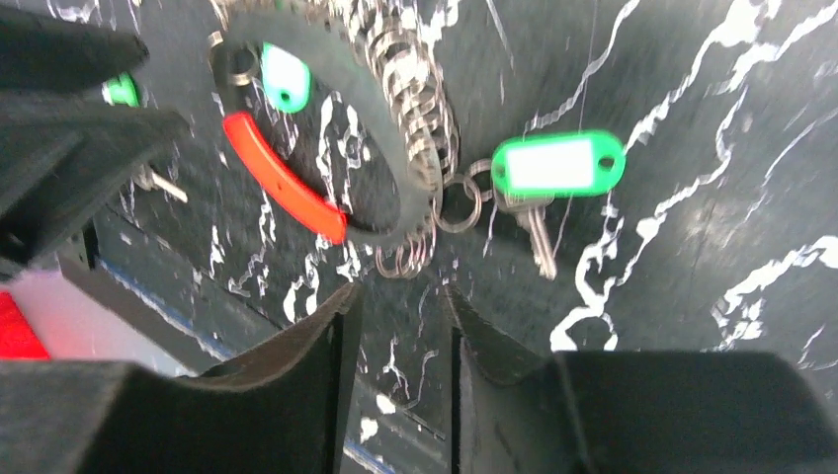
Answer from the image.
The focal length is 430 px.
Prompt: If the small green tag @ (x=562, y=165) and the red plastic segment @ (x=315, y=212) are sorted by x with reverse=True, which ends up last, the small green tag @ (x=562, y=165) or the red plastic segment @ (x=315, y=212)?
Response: the red plastic segment

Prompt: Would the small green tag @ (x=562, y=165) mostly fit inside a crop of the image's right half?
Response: yes

